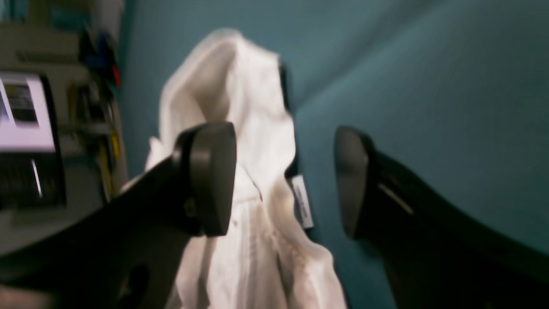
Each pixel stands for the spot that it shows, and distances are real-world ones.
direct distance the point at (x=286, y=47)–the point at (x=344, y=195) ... 10 cm
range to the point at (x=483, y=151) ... 8 cm
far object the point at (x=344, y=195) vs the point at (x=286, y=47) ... the point at (x=286, y=47)
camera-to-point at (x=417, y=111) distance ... 9 cm
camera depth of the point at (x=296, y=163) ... 15 cm
